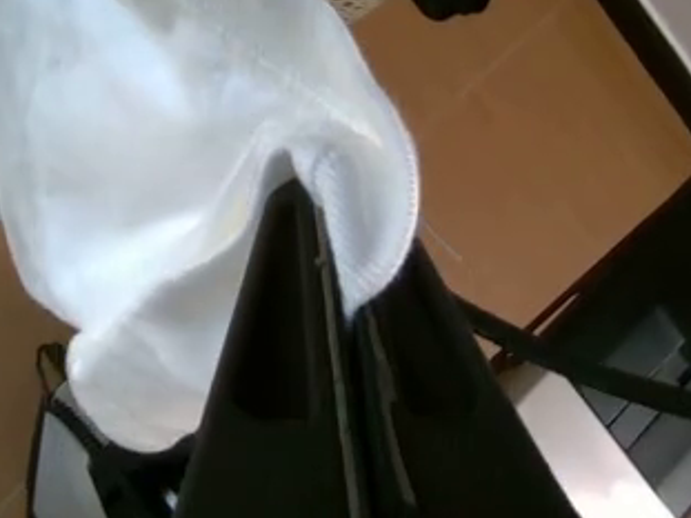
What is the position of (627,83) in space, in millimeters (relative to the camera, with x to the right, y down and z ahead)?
(629, -397, 1672)

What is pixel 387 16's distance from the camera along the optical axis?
1.452m

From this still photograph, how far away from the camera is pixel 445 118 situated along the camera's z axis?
1.482m

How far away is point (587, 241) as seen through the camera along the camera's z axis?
5.162 feet

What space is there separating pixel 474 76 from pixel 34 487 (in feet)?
3.704

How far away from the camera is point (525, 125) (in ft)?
5.102

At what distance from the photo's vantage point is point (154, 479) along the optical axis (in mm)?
920

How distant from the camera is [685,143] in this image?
1.712m

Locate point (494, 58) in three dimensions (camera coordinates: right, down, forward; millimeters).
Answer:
(311, -424, 1545)

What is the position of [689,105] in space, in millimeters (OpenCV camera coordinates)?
(758, -342, 1662)

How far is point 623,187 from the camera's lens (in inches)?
64.17

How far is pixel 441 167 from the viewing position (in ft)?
4.810

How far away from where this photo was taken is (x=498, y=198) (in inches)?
59.35
